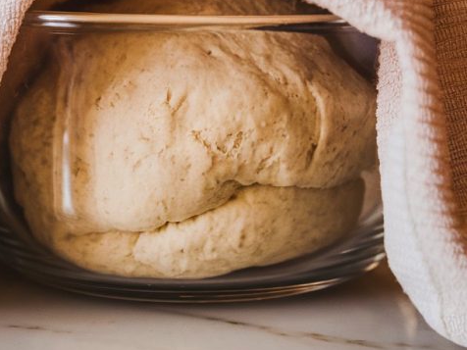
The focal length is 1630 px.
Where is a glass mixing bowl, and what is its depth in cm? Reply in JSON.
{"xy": [113, 152], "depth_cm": 79.8}
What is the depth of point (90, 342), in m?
0.766
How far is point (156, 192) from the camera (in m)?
0.795
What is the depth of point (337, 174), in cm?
82.3
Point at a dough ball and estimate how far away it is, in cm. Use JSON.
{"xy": [188, 135], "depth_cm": 79.1}
